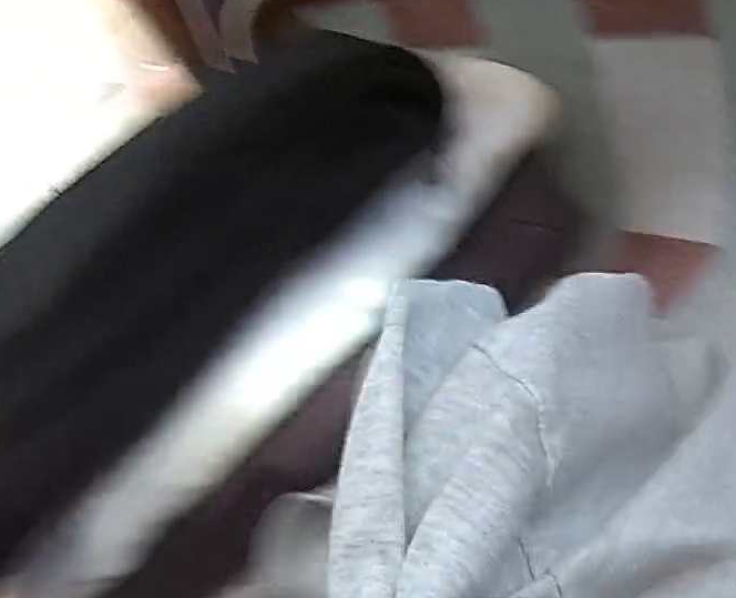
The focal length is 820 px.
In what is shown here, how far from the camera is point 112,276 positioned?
376mm

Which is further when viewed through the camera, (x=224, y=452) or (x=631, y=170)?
(x=631, y=170)

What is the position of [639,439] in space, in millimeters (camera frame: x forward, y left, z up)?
(166, -57, -28)

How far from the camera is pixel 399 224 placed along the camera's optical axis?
1.426ft

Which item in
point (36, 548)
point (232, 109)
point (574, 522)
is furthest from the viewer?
point (232, 109)

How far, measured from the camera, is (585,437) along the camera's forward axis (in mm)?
160

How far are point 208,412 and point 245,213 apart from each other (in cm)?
9.8

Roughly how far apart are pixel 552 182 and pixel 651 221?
9.5 cm

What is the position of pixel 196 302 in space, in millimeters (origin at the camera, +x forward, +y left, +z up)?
(384, 80, 0)

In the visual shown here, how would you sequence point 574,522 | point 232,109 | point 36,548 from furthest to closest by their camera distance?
point 232,109 → point 36,548 → point 574,522

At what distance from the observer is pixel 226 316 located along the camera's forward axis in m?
0.39

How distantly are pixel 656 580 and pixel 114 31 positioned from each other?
5.167 ft

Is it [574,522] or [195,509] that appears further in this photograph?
[195,509]

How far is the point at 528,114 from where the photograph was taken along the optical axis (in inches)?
18.57

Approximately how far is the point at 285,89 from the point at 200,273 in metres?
0.11

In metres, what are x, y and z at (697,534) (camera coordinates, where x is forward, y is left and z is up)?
(0.149, -0.065, -0.044)

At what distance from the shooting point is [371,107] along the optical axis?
0.43 m

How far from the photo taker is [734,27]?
0.42 metres

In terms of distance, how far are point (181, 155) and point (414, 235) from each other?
12.8 centimetres

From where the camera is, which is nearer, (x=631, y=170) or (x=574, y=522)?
(x=574, y=522)

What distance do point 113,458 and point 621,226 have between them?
37.0 centimetres

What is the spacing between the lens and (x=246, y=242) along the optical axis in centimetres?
39.9

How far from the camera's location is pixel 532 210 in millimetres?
482
